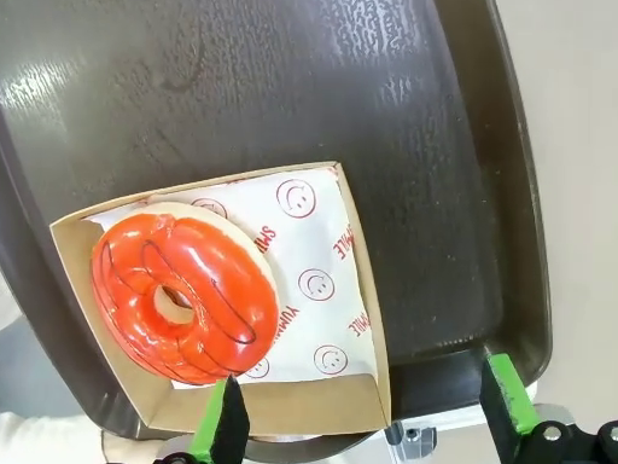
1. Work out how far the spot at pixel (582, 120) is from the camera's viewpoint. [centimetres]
35.0 centimetres
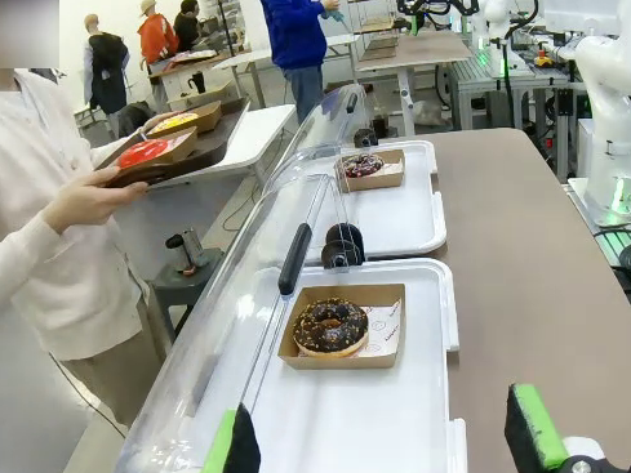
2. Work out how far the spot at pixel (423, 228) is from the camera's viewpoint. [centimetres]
74.3 centimetres
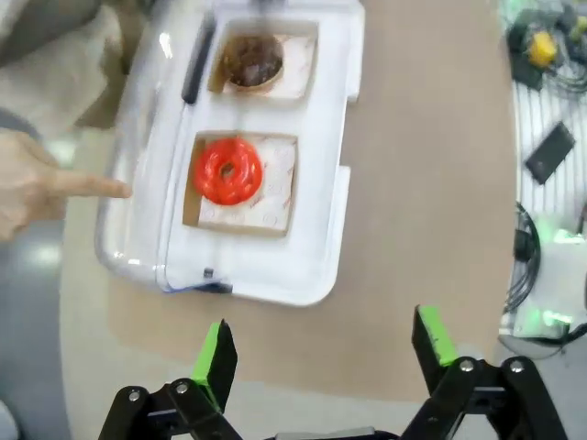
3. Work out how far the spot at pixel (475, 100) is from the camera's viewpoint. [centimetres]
41.0 centimetres
